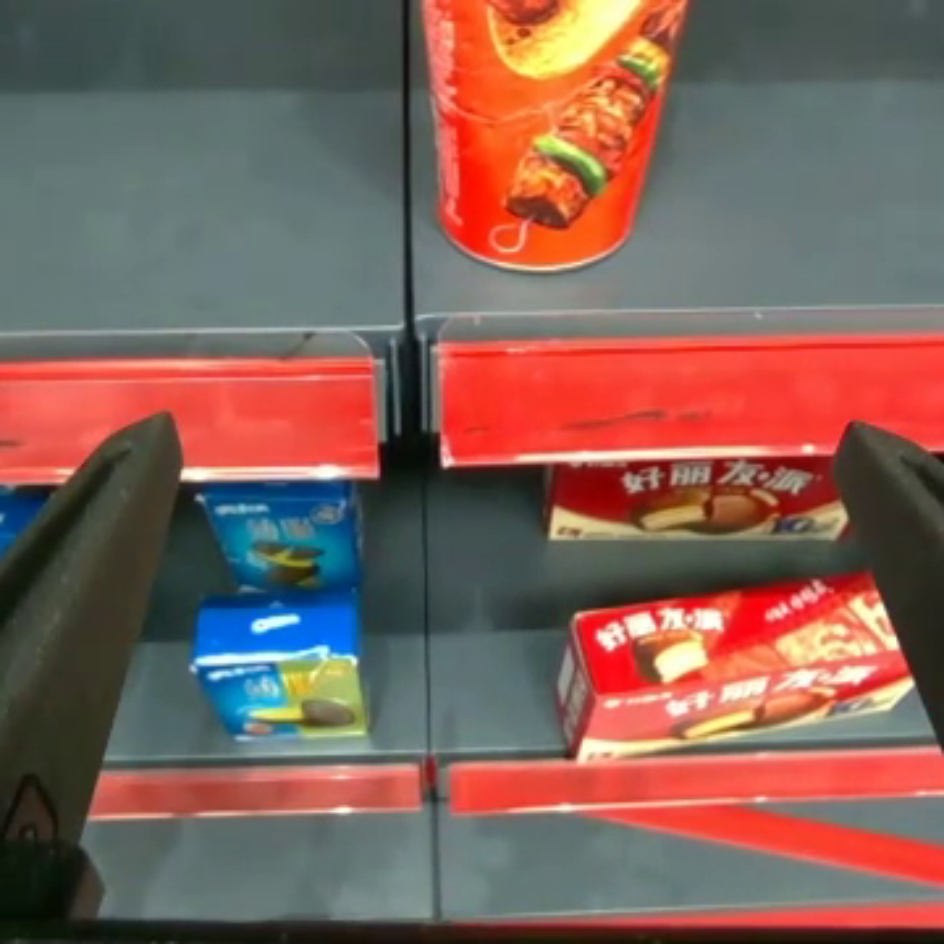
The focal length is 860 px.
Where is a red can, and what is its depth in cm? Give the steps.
Position in the image: (551, 119)
Opposite edges: (439, 136), (654, 136)
Size in pixels = 654 - 439 = 215 px
Physical size: about 6.7 cm
Distance from the camera = focal length * physical size / size in pixels = 860 * 6.7 / 215 = 26.8 cm
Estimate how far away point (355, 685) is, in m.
0.551
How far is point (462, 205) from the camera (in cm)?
27.6
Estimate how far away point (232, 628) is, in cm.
54.2
